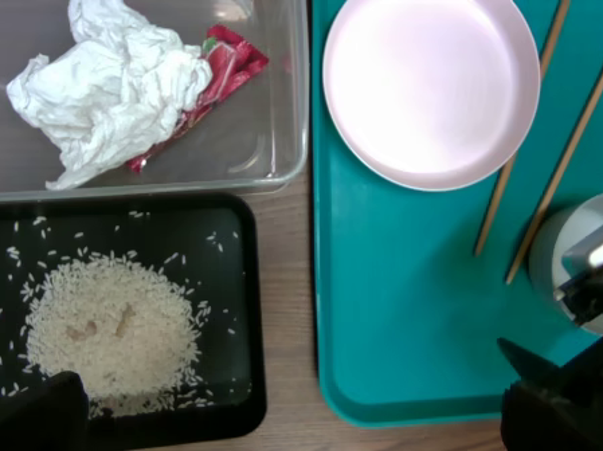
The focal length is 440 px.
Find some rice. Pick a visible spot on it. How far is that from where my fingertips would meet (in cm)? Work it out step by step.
Where the fingertips would meet: at (292, 397), depth ≈ 9.5 cm
Rice: at (129, 351), depth ≈ 35.4 cm
Ahead = object depth − fingertip depth = 35.4 − 9.5 = 25.9 cm
Right of the fingertips ≈ -13.5 cm
Down from the fingertips ≈ 5.4 cm
Total distance = √(ahead² + right² + down²) = √(25.9² + (-13.5)² + 5.4²) = 29.7 cm
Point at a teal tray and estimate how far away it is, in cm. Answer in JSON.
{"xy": [419, 306], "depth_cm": 38.5}
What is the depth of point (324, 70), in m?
0.34
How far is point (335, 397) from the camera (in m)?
0.37
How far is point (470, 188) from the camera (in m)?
0.38
